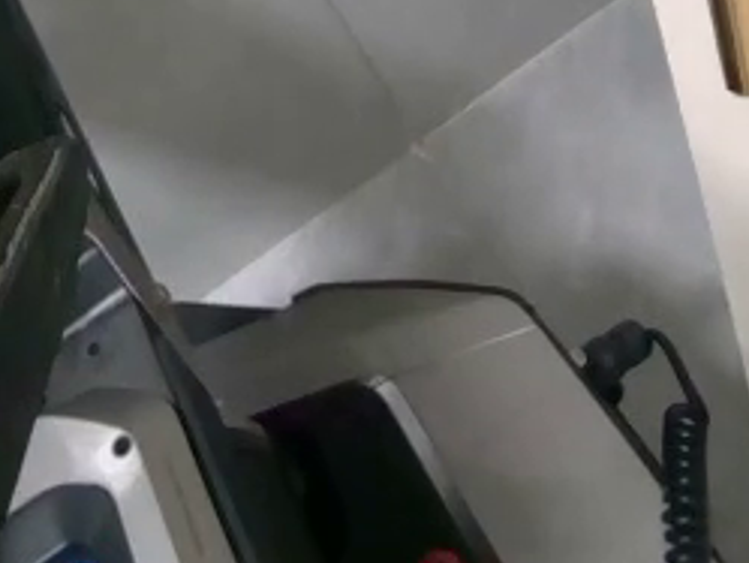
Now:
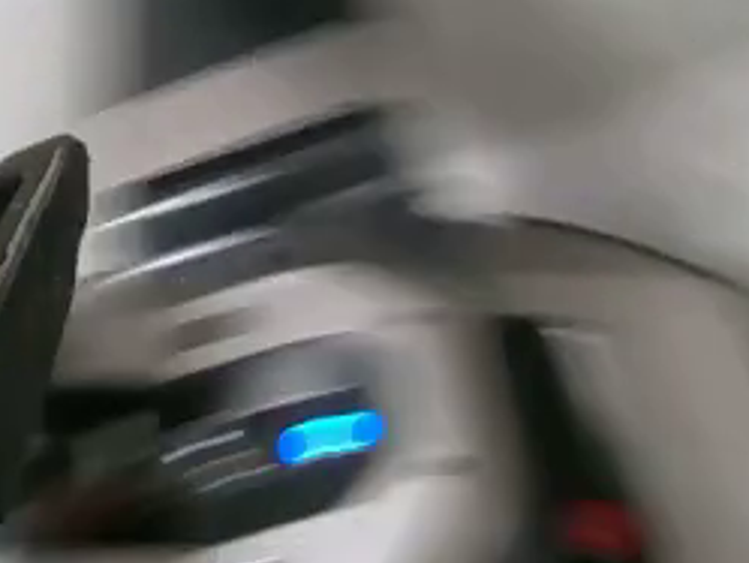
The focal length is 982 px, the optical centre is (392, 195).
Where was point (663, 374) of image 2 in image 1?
[481, 400]
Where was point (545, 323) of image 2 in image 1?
[364, 385]
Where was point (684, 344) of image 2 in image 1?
[493, 365]
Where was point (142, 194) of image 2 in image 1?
out of view
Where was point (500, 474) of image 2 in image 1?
out of view
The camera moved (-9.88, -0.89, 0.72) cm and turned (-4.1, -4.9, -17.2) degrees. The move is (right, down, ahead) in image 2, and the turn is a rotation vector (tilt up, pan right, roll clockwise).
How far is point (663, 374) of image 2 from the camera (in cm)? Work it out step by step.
Match in image 1: (481, 400)
Lens distortion: small
Without the rotation = (481, 400) rotated by (4.1, 4.9, 17.2) degrees = (509, 360)
Parallax in x = 509 - 663 = -154 px
Pixels from centre = 509 - 392 = 117 px
Depth = (focal length * move right - pixels from centre * move ahead) / parallax = (982 * (-9.88) - 117 * 0.72) / (-154) = (-9702.16 - 84.24) / (-154) = -9786.4 / (-154) = 63.5 cm
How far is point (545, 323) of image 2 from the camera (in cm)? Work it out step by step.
Match in image 1: (364, 385)
Lens distortion: small
Without the rotation = (364, 385) rotated by (4.1, 4.9, 17.2) degrees = (403, 310)
Parallax in x = 403 - 545 = -142 px
Pixels from centre = 403 - 392 = 11 px
Depth = (focal length * move right - pixels from centre * move ahead) / parallax = (982 * (-9.88) - 11 * 0.72) / (-142) = (-9702.16 - 7.92) / (-142) = -9710.08 / (-142) = 68.4 cm
